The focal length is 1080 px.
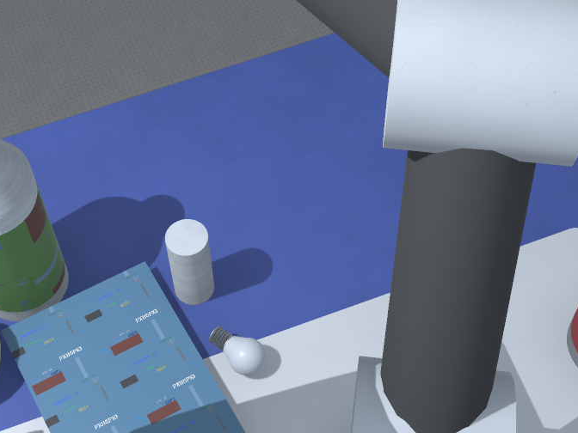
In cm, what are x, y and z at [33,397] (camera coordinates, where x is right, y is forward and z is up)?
(-18.1, 77.1, -12.8)

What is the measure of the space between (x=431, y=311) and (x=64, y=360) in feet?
1.104

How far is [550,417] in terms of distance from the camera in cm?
77.2

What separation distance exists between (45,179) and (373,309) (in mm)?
290

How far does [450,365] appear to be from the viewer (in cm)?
56.4

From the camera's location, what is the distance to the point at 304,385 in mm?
787

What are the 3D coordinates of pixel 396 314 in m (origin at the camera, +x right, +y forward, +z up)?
(0.057, 0.572, -0.052)

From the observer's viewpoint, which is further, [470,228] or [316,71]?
[316,71]

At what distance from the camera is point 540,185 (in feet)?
2.897

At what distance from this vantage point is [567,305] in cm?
82.1

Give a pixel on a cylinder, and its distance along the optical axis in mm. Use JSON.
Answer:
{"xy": [190, 261], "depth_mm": 770}

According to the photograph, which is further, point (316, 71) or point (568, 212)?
point (316, 71)

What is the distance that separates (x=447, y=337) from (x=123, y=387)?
302mm

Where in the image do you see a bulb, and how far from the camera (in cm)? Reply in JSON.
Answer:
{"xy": [240, 351], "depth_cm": 77.2}

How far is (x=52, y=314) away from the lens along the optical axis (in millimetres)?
805

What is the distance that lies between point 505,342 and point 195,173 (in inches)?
11.22

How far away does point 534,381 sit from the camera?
787mm

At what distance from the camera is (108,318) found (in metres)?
0.803
